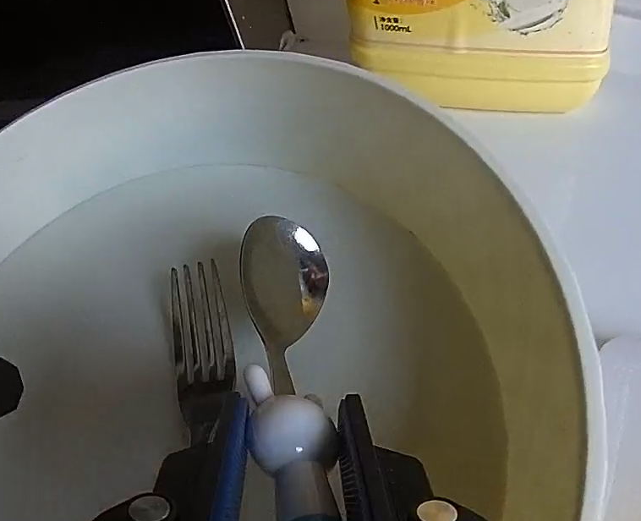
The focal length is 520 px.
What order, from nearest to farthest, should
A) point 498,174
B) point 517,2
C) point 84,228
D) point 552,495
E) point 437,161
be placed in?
point 552,495
point 498,174
point 437,161
point 517,2
point 84,228

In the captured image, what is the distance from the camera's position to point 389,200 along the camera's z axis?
0.195m

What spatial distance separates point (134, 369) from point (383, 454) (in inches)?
4.70

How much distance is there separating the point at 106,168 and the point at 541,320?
0.673ft

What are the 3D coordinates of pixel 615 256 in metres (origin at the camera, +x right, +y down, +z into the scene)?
(0.127, -0.003, 0.198)

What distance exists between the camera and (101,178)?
0.786ft

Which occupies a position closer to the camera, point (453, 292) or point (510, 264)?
point (510, 264)

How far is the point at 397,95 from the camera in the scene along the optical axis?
159 millimetres

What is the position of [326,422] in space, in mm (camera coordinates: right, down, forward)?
(2, 36, 113)

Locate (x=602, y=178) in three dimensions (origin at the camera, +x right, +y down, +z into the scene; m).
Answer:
(0.137, -0.042, 0.225)

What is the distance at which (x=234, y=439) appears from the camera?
10.1cm

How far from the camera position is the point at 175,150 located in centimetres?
23.3

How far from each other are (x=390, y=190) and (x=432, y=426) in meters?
0.087

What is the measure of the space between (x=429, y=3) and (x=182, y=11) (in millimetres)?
141

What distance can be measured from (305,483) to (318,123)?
0.449ft

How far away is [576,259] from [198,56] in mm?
177

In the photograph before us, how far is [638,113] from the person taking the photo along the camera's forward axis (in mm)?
247

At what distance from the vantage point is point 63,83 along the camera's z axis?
1.137 ft

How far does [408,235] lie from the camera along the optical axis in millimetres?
194

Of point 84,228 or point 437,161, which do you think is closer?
point 437,161

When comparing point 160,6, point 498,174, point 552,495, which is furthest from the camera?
point 160,6

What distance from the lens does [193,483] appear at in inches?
3.37
